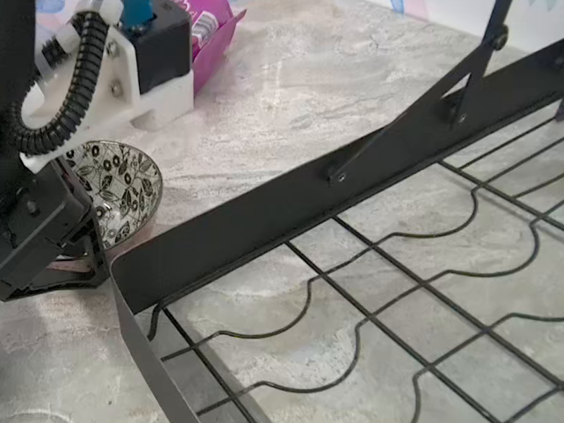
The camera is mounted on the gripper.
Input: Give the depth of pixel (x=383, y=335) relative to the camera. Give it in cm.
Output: About 30 cm.
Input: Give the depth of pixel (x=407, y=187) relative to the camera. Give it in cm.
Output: About 40 cm.
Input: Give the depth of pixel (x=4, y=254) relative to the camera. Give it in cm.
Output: About 17 cm.
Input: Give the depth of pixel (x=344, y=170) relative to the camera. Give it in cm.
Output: About 32 cm.
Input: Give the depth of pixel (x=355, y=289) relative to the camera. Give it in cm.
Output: About 33 cm.
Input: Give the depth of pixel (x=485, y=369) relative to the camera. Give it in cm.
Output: About 29 cm.
